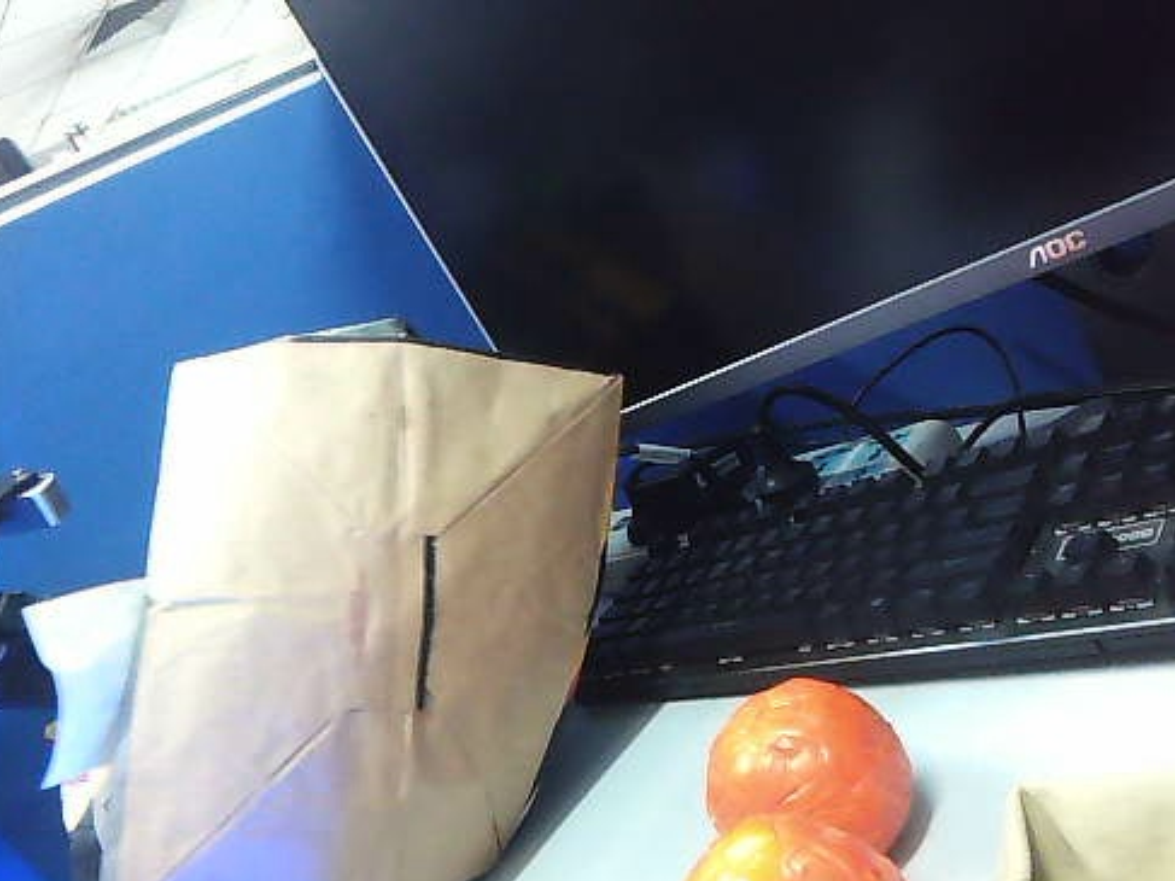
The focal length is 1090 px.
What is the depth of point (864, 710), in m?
0.405
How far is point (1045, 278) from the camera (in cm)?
51.6
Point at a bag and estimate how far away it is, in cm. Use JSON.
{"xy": [346, 650], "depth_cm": 45.6}
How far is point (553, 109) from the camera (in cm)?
56.3
